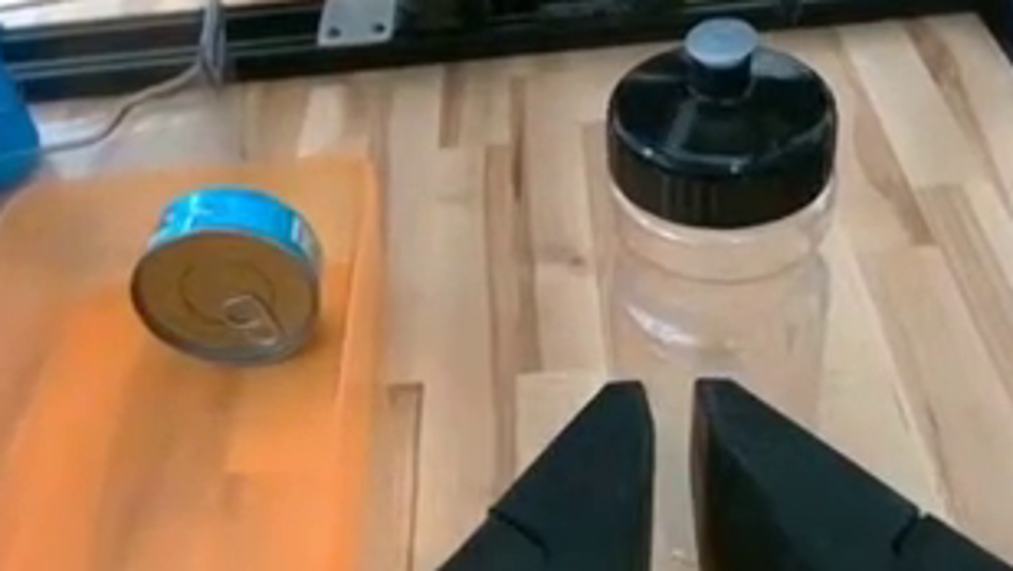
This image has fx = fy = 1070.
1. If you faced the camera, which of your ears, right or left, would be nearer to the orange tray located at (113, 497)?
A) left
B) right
B
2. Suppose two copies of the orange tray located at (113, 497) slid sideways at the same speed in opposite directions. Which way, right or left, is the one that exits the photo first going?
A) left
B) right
A
